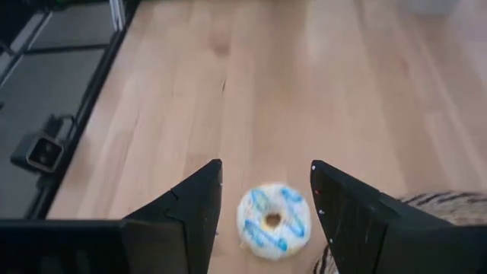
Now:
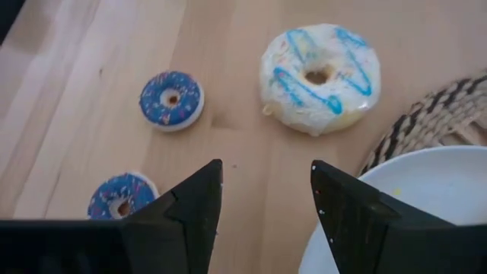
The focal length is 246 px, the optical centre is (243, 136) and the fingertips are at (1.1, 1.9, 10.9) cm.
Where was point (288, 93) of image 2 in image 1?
[254, 238]
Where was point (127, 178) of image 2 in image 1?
out of view
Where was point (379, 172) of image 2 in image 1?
out of view
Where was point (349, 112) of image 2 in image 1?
[292, 249]
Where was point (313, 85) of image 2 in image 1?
[269, 231]
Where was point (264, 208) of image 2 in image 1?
out of view
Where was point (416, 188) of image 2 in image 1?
out of view
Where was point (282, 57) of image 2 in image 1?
[250, 211]
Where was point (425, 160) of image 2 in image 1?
out of view
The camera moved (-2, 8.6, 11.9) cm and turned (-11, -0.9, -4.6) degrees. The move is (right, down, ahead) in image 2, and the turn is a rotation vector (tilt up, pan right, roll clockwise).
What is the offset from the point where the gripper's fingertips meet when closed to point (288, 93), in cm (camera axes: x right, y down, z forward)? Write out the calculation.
Match in image 1: (254, 238)
Lens distortion: small
Corrected for the turn = (254, 238) rotated by (11, 0.9, 4.6) degrees = (251, 187)
Disparity in y = 187 - 93 = 94 px
Pixels from centre = 187 - 136 = 51 px
Depth = (focal length * move down - pixels from centre * move ahead) / disparity = (246 * 8.6 - 51 * 11.9) / 94 = (2115.6 - 606.9) / 94 = 1508.7 / 94 = 16.1 cm
Right of the camera = (x - centre x) * depth / focal length = (288 - 243) * 16.1 / 246 = 2.9 cm
Down from the camera = (y - centre y) * depth / focal length = (93 - 136) * 16.1 / 246 = -2.8 cm
From the fingertips = (right, down, depth) - fingertips = (2.9, -2.8, 16.1) - (1.1, 1.9, 10.9) = (1.8, -4.7, 5.2) cm
If I closed now, would that point be between the fingertips? no
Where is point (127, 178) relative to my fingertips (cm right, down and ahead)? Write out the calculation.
Match in image 1: out of view, so can't triangulate
Estimated depth ~ 16.5 cm
Right of the camera = (x - centre x) * depth / focal length = (127 - 243) * 16.5 / 246 = -7.8 cm
Down from the camera = (y - centre y) * depth / focal length = (178 - 136) * 16.5 / 246 = 2.8 cm
From the fingertips = (right, down, depth) - fingertips = (-7.8, 2.8, 16.5) - (1.1, 1.9, 10.9) = (-8.9, 0.9, 5.6) cm
If I closed now, would that point be between the fingertips? no
